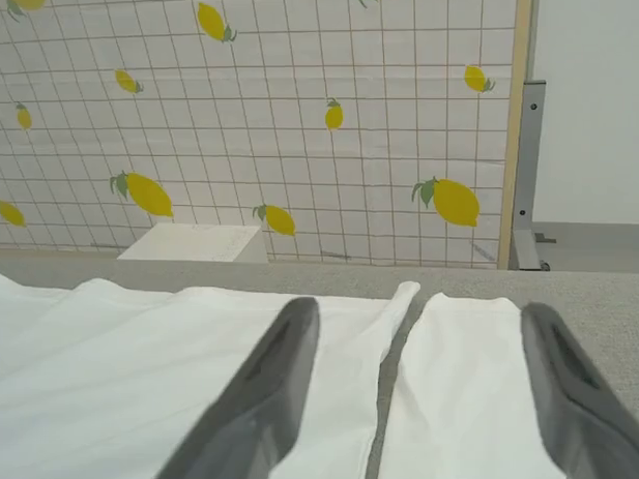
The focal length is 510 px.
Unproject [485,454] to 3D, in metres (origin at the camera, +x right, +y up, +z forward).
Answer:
(0.082, -0.108, 0.241)

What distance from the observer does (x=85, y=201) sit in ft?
3.68

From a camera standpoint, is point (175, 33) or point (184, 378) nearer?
point (184, 378)

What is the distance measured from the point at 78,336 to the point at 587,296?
14.57 inches

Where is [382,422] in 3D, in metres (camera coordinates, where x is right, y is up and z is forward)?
(0.034, -0.100, 0.272)

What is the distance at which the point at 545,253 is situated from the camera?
3.457 ft

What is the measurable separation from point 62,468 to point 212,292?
6.26 inches

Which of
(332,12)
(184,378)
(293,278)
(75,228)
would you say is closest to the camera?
(184,378)

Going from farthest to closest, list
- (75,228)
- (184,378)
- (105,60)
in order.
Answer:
1. (75,228)
2. (105,60)
3. (184,378)

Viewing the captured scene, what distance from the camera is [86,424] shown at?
301 mm

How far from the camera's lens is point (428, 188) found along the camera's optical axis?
35.09 inches

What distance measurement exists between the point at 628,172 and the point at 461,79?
40.8 cm

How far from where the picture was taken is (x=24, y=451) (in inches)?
11.50

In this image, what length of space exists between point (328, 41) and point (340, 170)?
21.2 cm

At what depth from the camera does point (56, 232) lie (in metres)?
1.19

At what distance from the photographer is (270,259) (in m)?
1.06

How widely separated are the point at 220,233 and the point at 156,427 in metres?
0.76

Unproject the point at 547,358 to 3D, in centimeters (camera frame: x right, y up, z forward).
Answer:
(4.1, -2.2, 8.7)

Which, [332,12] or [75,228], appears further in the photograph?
[75,228]

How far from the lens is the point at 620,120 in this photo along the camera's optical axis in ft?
2.87

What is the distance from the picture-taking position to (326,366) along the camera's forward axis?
316 mm

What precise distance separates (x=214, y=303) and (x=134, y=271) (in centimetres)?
11.5

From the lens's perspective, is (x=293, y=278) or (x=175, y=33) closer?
(x=293, y=278)
